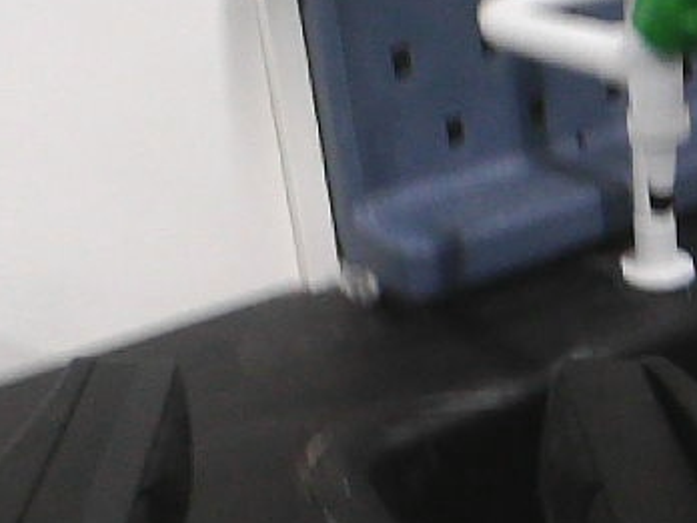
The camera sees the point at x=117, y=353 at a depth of 0.669 m.
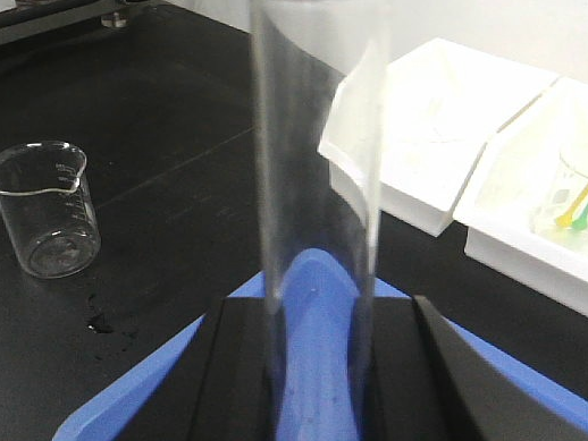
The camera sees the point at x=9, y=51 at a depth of 0.873 m.
